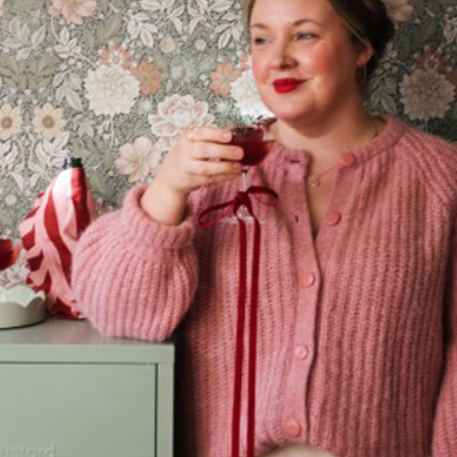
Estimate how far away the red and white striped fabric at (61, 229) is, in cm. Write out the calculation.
Opposite edges: (72, 158), (51, 314)
Physical span: about 29.5 cm
Apparent span = sqrt((72 - 51)^2 + (314 - 158)^2) = 157 px
Focal length: about 990 px
Distance from the camera = focal length * physical span / apparent span = 990 * 29.5 / 157 = 186.0 cm
